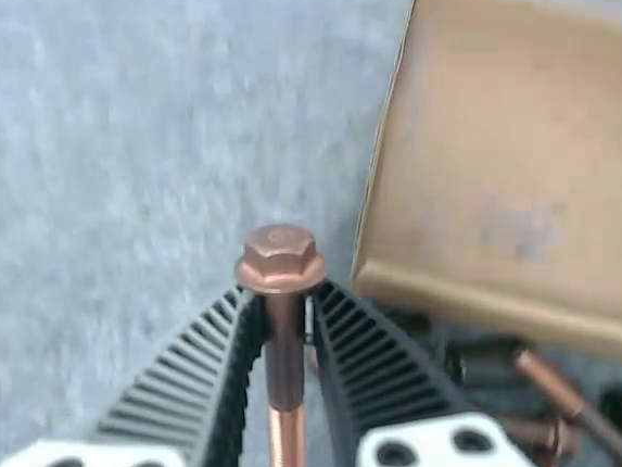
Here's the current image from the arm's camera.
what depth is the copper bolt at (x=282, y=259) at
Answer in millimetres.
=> 113 mm
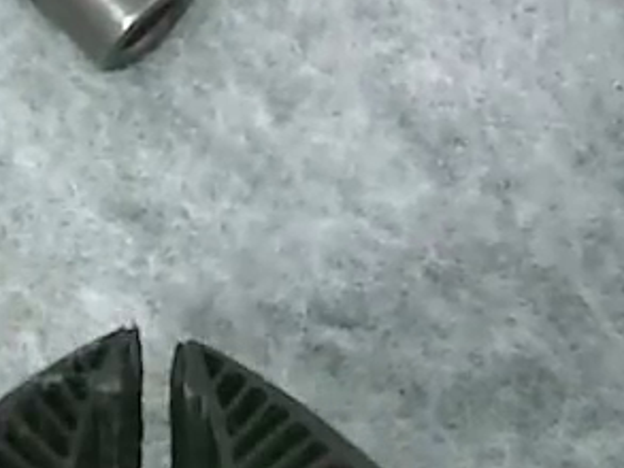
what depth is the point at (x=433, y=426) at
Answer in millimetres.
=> 141 mm
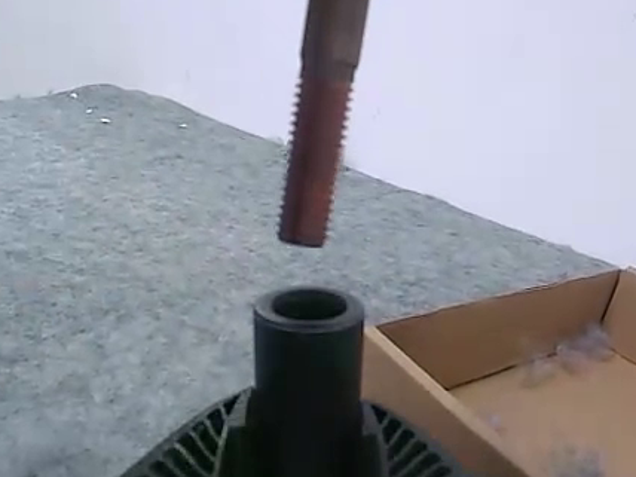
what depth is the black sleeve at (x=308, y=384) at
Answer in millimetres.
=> 114 mm
